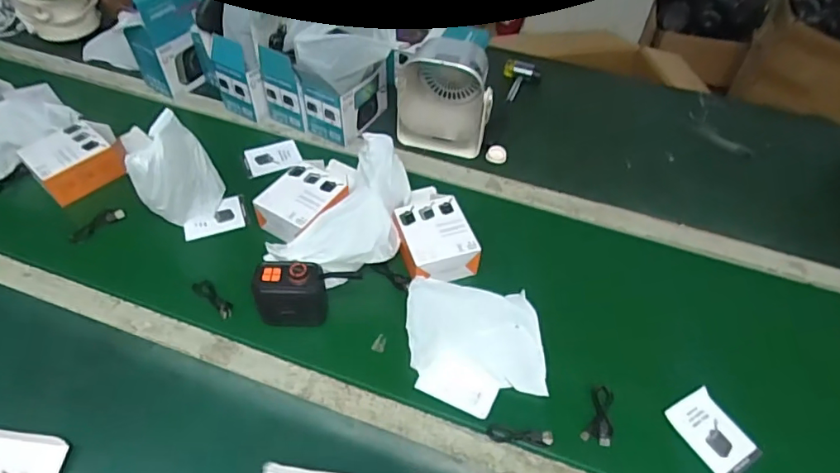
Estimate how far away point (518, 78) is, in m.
1.063
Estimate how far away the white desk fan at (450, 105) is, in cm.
91.6
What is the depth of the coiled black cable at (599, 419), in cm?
65.9
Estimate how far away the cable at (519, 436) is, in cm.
63.6
